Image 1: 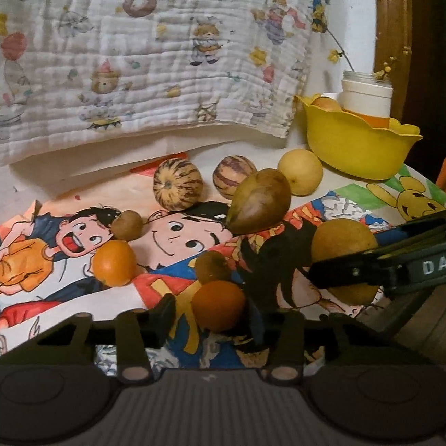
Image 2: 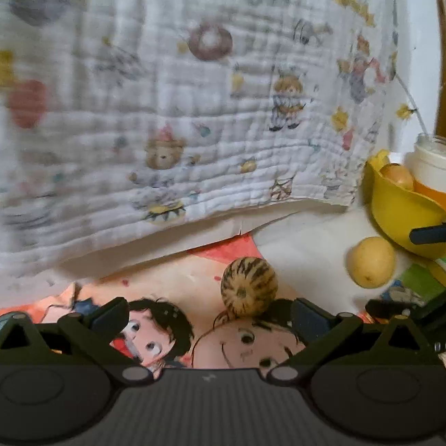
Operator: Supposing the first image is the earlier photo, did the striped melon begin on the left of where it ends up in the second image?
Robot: Yes.
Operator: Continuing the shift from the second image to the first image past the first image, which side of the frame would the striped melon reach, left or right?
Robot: Left.
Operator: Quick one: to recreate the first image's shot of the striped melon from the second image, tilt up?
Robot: No.
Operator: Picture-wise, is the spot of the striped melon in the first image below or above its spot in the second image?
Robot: Above.
